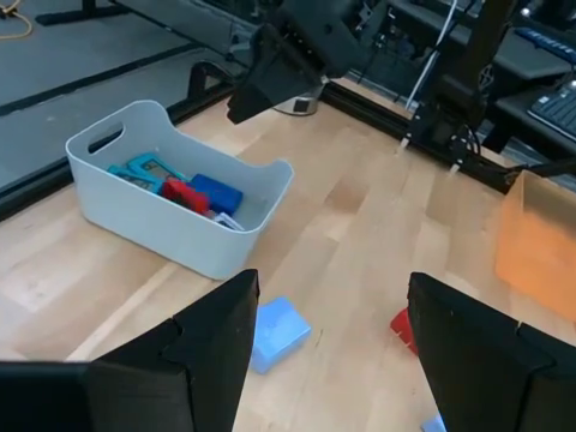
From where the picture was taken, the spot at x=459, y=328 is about 8 cm away.
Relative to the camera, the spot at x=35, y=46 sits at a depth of 224 cm.
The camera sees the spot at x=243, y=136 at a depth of 61 cm.
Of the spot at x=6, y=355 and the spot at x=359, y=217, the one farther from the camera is the spot at x=359, y=217.
